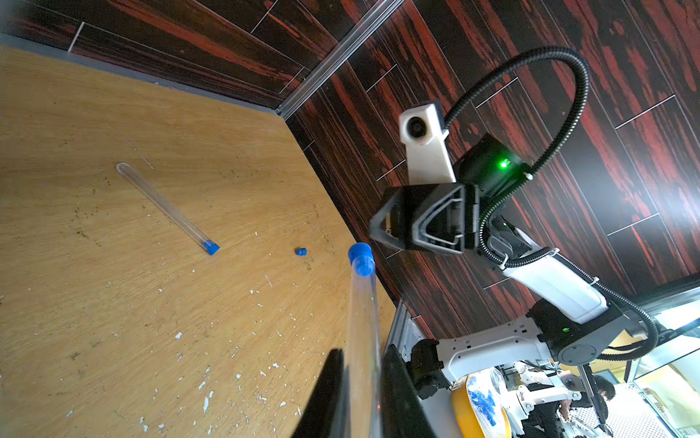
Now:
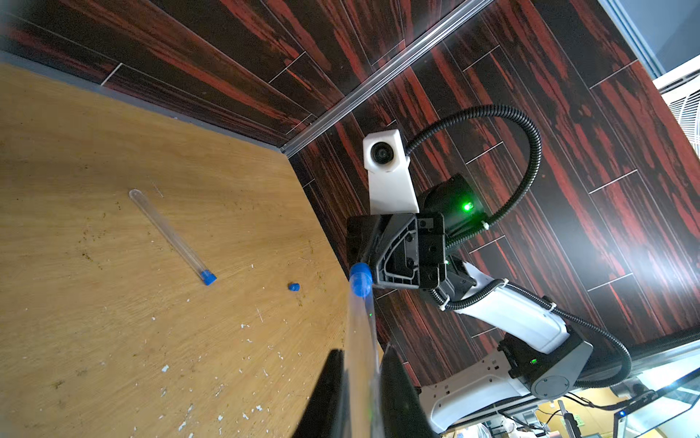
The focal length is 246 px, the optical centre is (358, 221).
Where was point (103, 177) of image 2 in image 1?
[86, 152]
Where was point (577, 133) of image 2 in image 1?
[606, 57]
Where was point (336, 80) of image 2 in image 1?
[326, 23]
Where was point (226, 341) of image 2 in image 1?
[237, 307]
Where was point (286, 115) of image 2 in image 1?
[275, 70]
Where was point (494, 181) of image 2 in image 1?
[508, 124]
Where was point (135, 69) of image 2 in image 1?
[101, 28]
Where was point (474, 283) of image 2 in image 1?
moved
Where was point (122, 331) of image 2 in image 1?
[130, 304]
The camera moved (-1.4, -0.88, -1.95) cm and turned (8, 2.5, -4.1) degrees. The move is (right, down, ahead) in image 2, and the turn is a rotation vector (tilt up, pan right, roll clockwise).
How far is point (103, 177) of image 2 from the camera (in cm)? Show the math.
Match in image 1: (86, 152)
Lens distortion: small
With the camera's turn undone = (86, 152) rotated by (-8, -2.5, 4.1) degrees = (76, 166)
Shift in x = 76 - 103 = -27 px
Pixels from centre = 76 - 358 = -282 px
Depth = (focal length × move right - pixels from centre × move ahead) / shift = (246 × (-1.4) - (-282) × (-1.95)) / (-27) = (-344.4 - 549.9) / (-27) = -894.3 / (-27) = 33.1 cm
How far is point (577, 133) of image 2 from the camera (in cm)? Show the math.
Match in image 1: (606, 57)
Lens distortion: small, but non-square pixels can throw off triangulation
Depth by eye ≈ 63.8 cm
